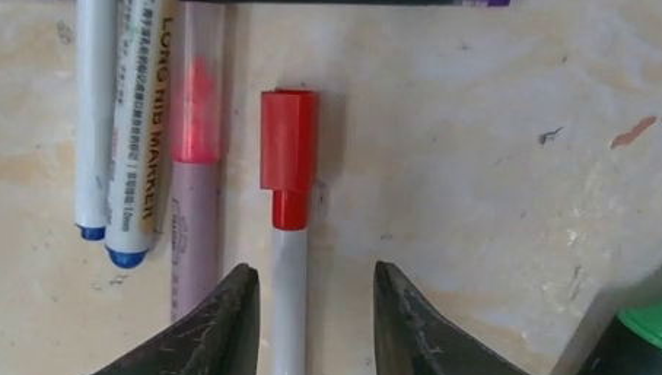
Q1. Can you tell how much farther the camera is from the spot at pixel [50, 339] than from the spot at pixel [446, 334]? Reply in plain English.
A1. 84 millimeters more distance.

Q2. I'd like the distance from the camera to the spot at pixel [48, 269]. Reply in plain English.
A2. The camera is 180 millimeters from the spot at pixel [48, 269].

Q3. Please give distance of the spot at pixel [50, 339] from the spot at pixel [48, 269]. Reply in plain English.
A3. The distance is about 22 millimeters.

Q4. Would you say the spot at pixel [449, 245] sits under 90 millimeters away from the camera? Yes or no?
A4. No

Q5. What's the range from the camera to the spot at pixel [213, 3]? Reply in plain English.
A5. Estimated at 151 millimeters.

